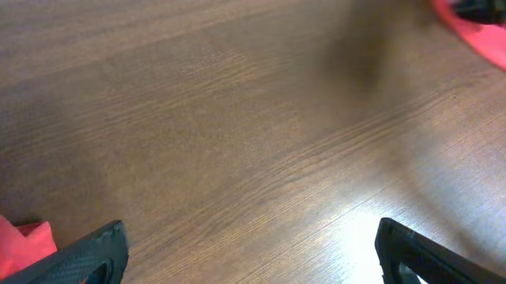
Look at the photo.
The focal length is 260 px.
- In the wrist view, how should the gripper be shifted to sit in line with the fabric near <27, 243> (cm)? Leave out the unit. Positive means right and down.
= (-20.3, 11.0)
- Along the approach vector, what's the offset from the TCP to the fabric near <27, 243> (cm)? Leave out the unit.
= 9.3
